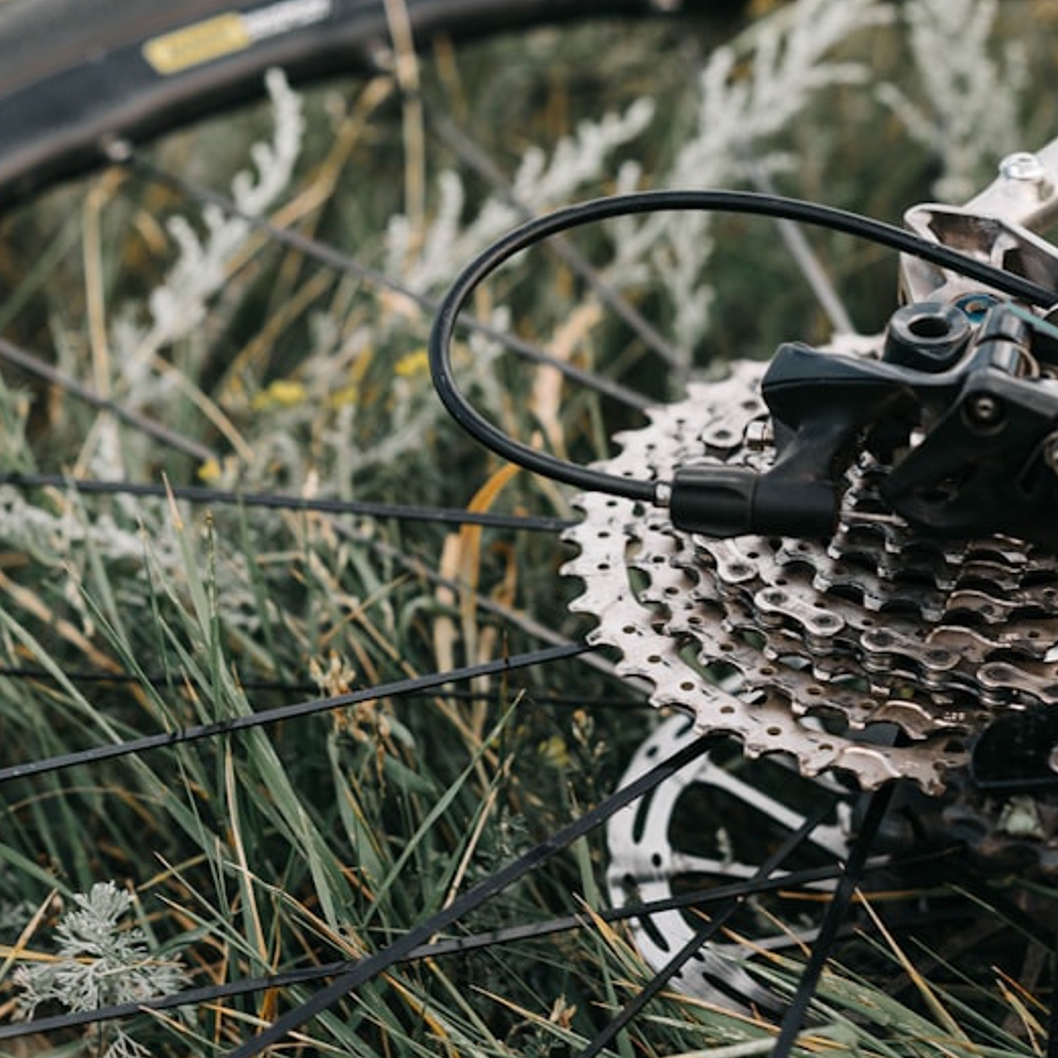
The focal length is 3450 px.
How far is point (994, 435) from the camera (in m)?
0.607
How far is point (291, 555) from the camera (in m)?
0.771
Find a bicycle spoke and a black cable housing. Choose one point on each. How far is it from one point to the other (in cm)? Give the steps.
Bicycle spoke: at (242, 985), depth ~ 64.3 cm
Black cable housing: at (642, 208), depth ~ 68.0 cm
Difference across the image ~ 16.6 cm
Depth difference = 68.0 - 64.3 = 3.7 cm
Distance = sqrt(difference across the image**2 + depth difference**2) = sqrt(16.6**2 + 3.7**2) = 17.0 cm
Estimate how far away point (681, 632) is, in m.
0.668
